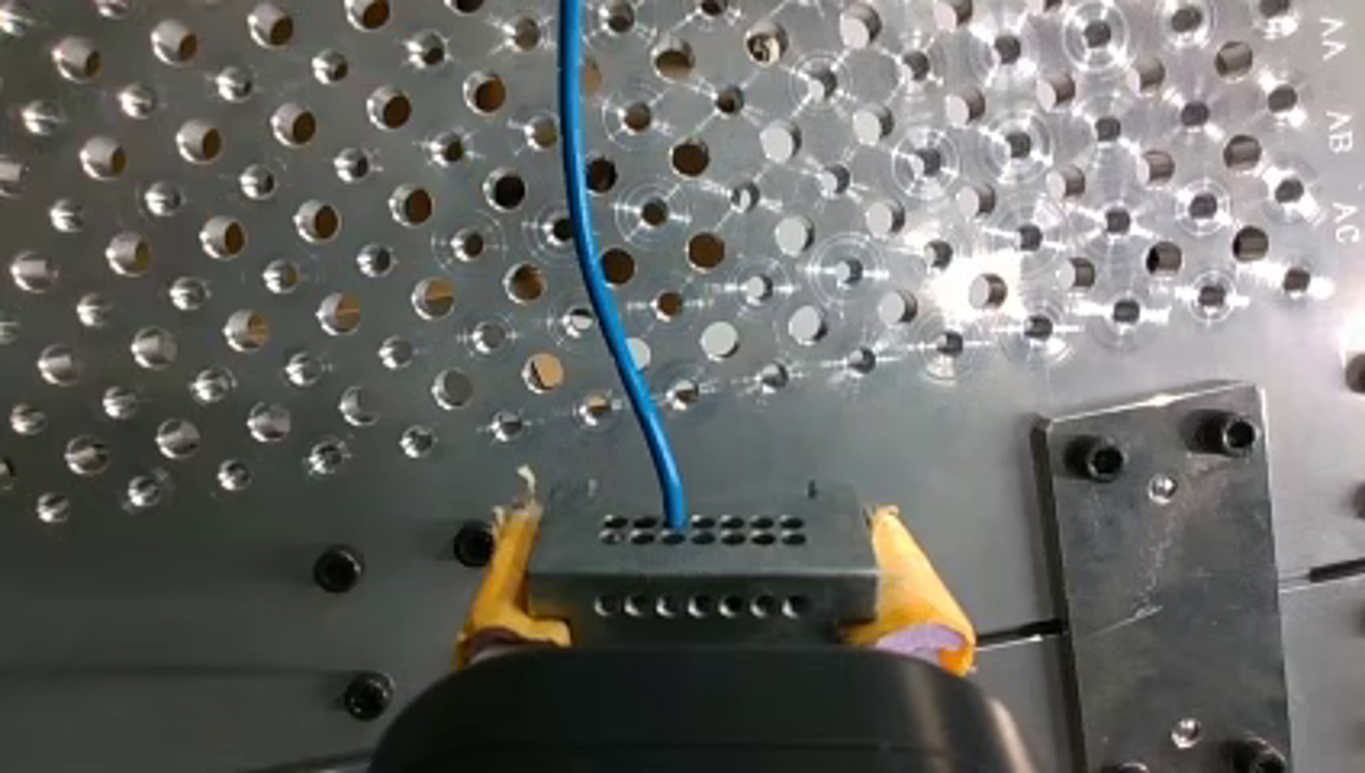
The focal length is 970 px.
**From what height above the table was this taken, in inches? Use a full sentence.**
The camera is 8.4 inches above the table.

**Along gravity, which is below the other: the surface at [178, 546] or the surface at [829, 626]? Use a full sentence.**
Of the surface at [178, 546] and the surface at [829, 626], the surface at [178, 546] is lower.

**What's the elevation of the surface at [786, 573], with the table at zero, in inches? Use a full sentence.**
Measured up from the table, the surface at [786, 573] is at 4.3 inches.

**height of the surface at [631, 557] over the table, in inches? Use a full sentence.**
Relative to the table, the height of the surface at [631, 557] is 4.1 inches.

